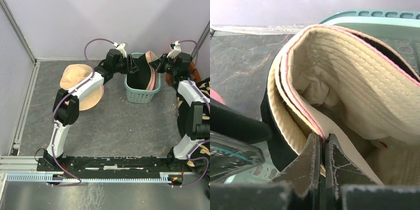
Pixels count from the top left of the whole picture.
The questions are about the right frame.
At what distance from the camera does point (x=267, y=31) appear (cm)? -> 63.6
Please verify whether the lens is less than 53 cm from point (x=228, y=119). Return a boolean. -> True
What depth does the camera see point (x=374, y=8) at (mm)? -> 396
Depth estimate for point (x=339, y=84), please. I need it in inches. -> 6.7
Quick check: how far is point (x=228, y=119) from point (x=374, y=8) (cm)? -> 30.2
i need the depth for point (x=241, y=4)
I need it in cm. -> 57.8
